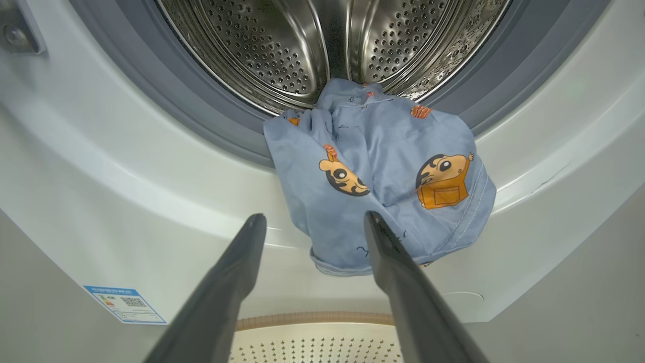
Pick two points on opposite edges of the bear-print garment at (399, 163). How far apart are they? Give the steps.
Real size ≈ 14.3 cm
Endpoints: (289, 210), (472, 132)
Size in the image = √((472 − 289)² + (210 − 132)²) = 199 px
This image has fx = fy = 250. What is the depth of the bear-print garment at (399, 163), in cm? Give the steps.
Depth = focal length × real size / size in the image = 250 × 14.3 / 199 = 18.0 cm
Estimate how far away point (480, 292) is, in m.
0.325
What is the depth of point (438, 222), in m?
0.183
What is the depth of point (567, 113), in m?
0.178
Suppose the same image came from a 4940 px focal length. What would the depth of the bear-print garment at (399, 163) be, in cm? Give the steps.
Depth = focal length × real size / size in the image = 4940 × 14.3 / 199 = 355.0 cm
